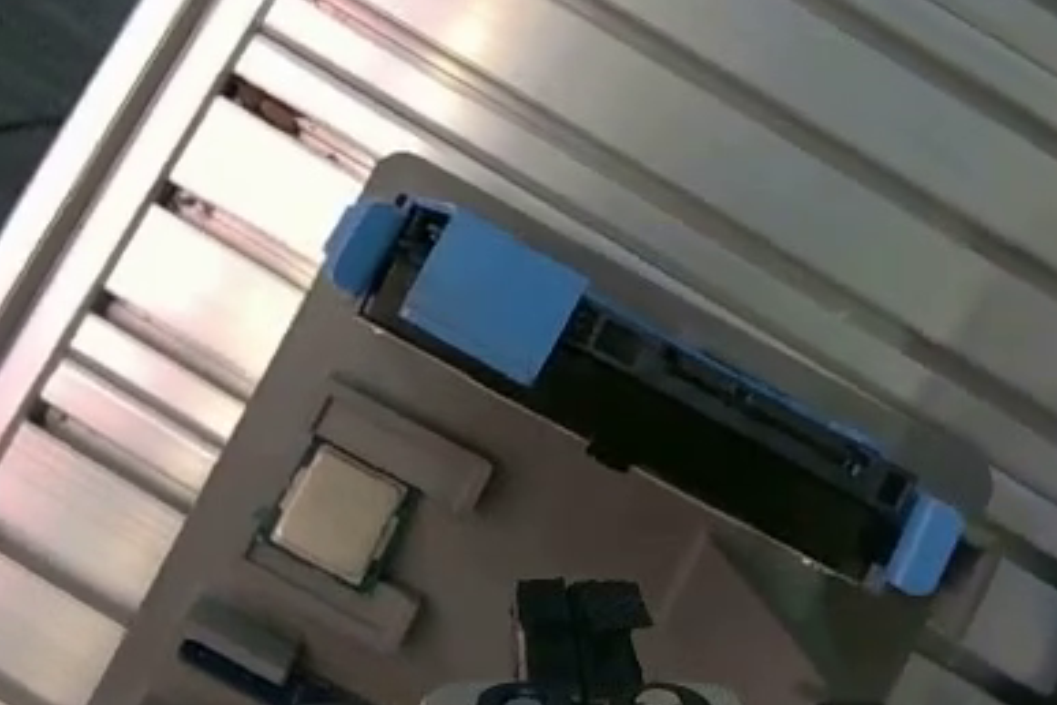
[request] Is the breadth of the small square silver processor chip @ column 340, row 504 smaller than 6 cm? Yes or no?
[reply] Yes
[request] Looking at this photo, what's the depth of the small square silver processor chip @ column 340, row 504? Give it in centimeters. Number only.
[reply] 32.4
